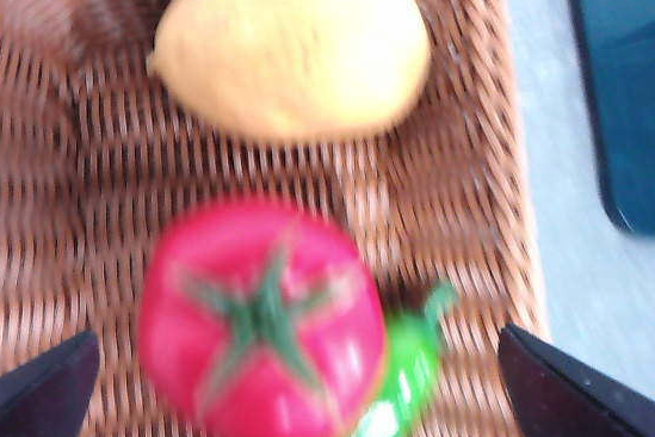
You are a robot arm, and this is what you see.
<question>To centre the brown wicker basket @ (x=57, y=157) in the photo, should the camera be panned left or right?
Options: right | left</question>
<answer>left</answer>
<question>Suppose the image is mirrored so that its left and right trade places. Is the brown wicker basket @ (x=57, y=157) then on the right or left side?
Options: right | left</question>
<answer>right</answer>
